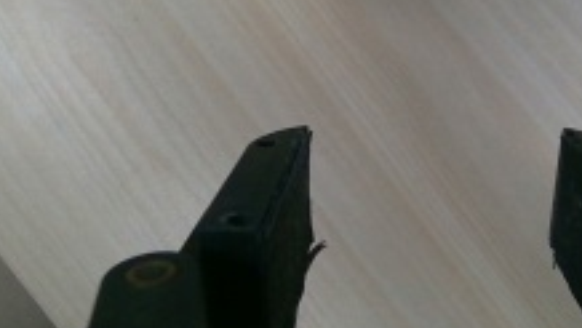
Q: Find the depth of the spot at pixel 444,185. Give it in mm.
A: 218 millimetres
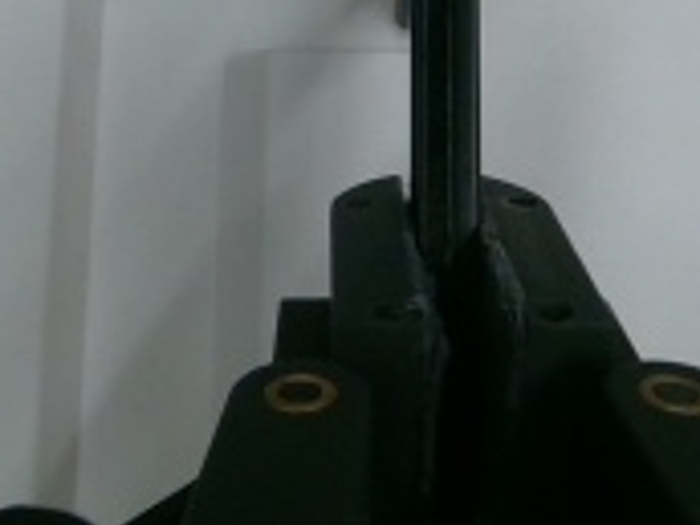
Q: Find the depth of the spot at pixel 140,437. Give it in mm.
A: 128 millimetres
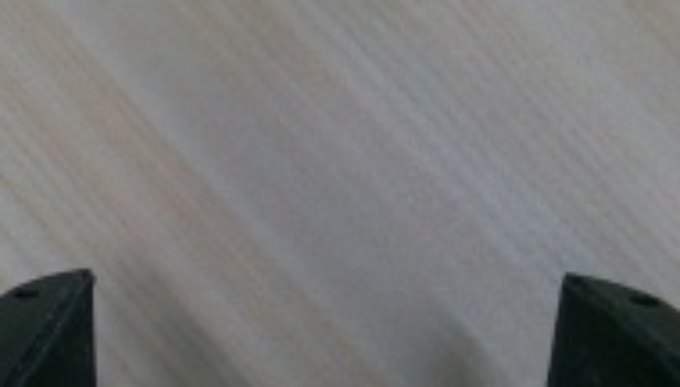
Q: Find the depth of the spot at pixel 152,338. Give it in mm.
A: 115 millimetres
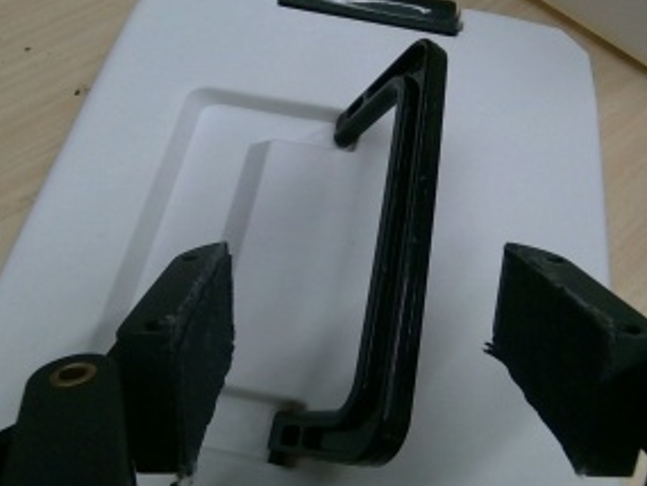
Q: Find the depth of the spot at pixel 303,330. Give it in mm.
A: 137 millimetres
